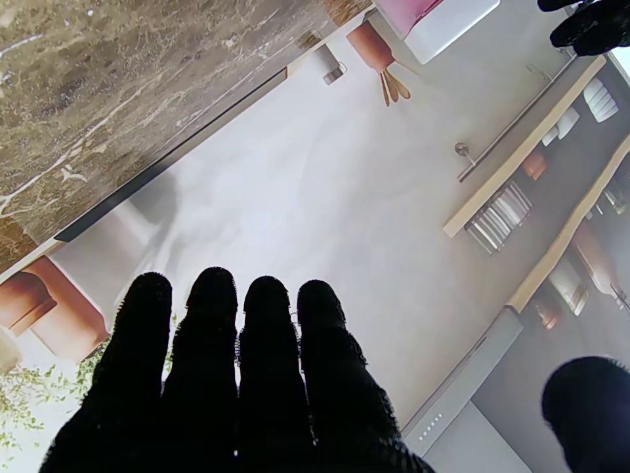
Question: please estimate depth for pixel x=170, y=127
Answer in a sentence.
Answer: It's about 16.2 in away.

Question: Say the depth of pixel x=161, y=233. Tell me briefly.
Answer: Close to 22.1 in.

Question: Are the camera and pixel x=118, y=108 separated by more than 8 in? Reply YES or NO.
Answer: YES.

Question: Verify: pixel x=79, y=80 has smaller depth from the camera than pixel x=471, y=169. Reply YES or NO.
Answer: YES.

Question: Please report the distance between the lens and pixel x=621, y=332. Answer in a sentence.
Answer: That's 34.6 in.

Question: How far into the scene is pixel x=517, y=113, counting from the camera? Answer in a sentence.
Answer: It's about 33.2 in away.

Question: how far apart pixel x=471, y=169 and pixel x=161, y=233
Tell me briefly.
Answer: Estimated: 24.7 in.

